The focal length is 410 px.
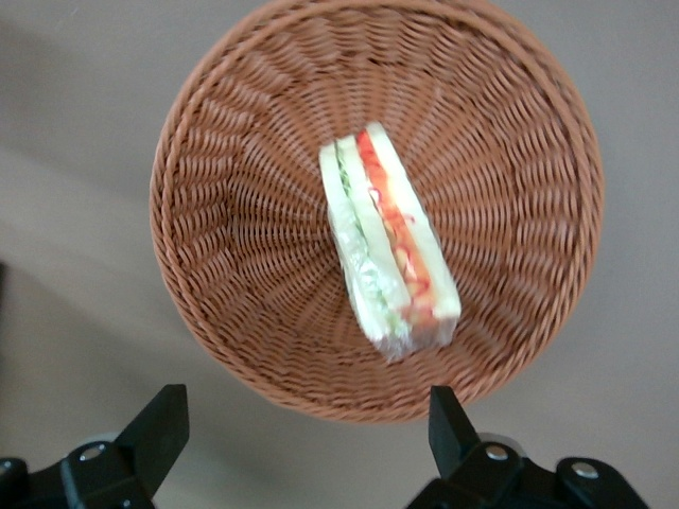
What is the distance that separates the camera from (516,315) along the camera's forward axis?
0.29 metres

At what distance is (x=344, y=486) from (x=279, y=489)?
0.06 meters

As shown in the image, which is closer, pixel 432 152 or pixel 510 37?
pixel 510 37

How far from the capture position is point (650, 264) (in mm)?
310

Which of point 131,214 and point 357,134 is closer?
point 357,134

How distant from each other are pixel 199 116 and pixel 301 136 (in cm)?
7.2

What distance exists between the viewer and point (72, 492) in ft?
0.30

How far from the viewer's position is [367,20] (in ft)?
0.83

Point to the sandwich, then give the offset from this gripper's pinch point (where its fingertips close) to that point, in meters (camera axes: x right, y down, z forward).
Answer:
[387, 248], offset (0.037, -0.059, 0.060)

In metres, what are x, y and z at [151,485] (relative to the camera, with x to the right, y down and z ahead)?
(-0.057, 0.067, 0.121)

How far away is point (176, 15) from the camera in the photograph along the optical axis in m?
0.29

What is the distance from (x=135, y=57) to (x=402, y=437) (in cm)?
37.4

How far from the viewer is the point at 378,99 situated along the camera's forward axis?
11.44 inches

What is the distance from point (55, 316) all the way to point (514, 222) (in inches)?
15.37

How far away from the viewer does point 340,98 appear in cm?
29.1

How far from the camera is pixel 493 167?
0.30 meters

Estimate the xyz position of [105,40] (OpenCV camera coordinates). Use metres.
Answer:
(-0.174, -0.161, 0.300)

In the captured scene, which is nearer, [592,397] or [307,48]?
[307,48]
